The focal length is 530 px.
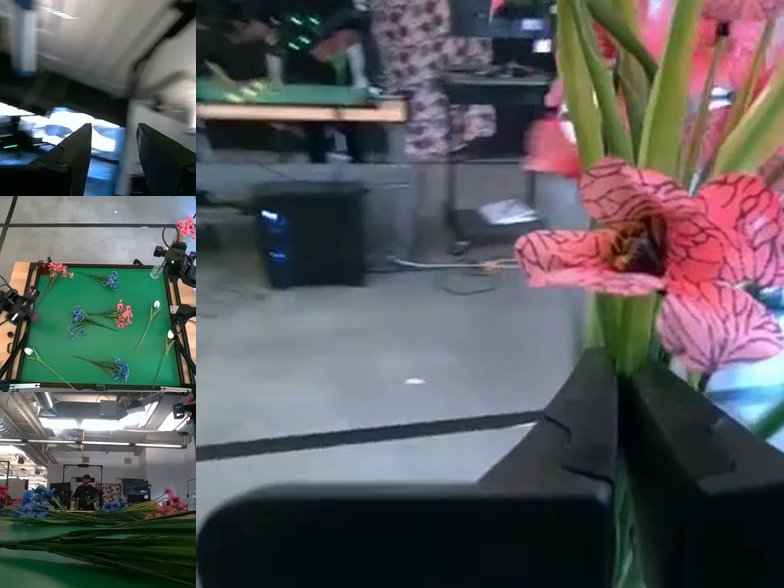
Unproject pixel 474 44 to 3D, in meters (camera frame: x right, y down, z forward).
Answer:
(-0.077, -1.333, 2.858)

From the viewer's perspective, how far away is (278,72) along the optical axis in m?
2.844

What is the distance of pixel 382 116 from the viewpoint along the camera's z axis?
2.537m

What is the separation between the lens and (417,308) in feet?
8.455

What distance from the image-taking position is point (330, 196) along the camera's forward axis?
2.559 m

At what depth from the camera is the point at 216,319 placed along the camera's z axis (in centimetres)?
247.2

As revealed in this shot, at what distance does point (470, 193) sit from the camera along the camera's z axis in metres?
3.567

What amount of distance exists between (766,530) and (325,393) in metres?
2.099

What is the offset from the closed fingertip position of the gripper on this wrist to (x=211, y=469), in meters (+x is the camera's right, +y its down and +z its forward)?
(-0.850, 0.509, 1.593)

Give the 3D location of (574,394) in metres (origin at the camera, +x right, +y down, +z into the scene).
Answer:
(0.013, 0.016, 0.083)

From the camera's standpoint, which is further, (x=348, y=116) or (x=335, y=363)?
(x=348, y=116)

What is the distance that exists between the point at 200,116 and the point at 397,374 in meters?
1.465

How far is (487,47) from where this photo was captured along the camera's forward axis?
2.848 meters

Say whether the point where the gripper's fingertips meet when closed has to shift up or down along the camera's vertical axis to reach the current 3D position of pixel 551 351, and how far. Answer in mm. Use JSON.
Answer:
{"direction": "down", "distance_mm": 228}

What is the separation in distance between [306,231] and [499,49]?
53.95 inches

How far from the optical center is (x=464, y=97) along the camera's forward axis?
115.10 inches

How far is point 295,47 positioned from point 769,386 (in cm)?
276.5

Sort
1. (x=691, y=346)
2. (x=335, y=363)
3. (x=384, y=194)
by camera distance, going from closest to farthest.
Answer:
1. (x=691, y=346)
2. (x=335, y=363)
3. (x=384, y=194)

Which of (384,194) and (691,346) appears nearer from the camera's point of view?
(691,346)

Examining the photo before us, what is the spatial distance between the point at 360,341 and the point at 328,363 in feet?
0.572

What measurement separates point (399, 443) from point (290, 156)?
161.7cm

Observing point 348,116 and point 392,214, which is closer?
point 348,116

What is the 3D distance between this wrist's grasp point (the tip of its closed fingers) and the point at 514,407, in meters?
1.876

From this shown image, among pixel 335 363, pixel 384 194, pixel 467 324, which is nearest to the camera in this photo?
pixel 335 363

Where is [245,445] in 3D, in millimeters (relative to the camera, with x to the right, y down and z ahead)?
(-766, 480, 1789)

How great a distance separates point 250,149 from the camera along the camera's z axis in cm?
267.0

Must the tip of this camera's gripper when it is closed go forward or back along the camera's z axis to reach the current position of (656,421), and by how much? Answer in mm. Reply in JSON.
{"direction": "back", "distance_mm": 34}
